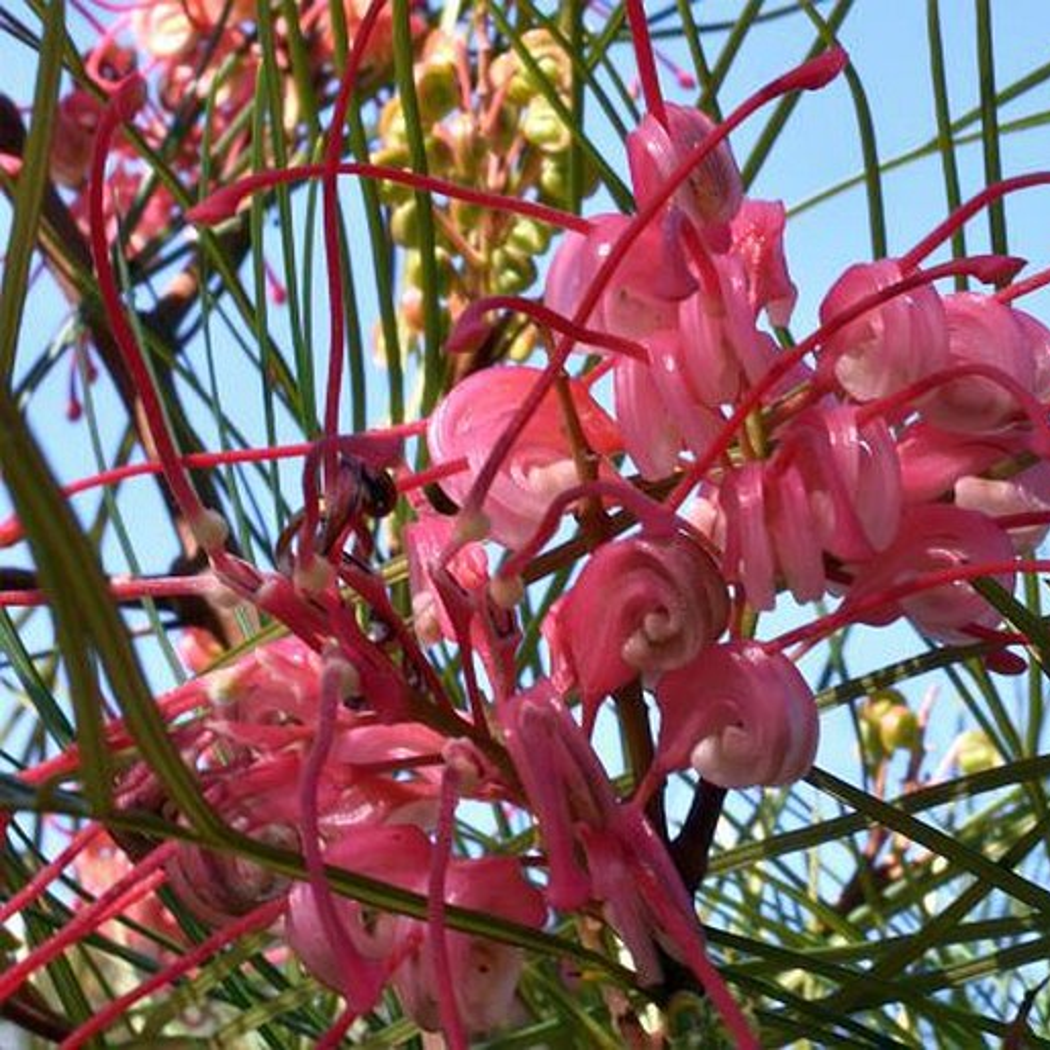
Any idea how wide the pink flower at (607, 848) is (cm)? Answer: Best guess: 0.6cm.
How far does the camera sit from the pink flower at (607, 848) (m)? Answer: 0.189m, roughly.
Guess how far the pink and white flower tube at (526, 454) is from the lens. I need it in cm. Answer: About 20.1cm.
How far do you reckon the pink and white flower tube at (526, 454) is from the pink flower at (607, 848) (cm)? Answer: About 2.5cm.
